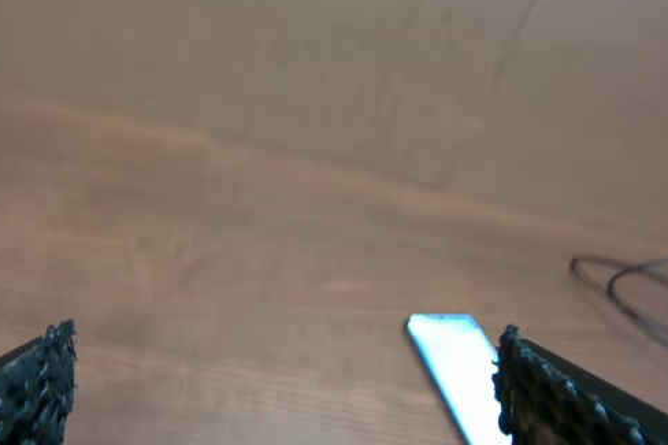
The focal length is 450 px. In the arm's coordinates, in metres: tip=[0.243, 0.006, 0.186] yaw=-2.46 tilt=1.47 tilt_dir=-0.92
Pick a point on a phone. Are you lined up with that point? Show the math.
Phone: at (456, 349)
Where the gripper would land if lowered vertically: below the image
Offset right in the image: about 0.212 m
Offset up in the image: about 0.199 m
Image right, in the arm's axes = (cos(yaw), sin(yaw)) = (cos(-2.46), sin(-2.46)) = (-0.777, -0.630)
Image up, in the arm's axes = (-sin(yaw), cos(yaw)) = (0.630, -0.777)
Move = offset right * image right + offset up * image up = 0.212 * (-0.777, -0.630) + 0.199 * (0.630, -0.777) = (-0.039, -0.288) m
Goal = tip + move = (0.243, 0.006) + (-0.039, -0.288) = (0.204, -0.282) m
Length of the move = sqrt((-0.039)^2 + (-0.288)^2) = 0.291 m
Lined up (within 0.02 m)? 0.291 >= 0.02, so no
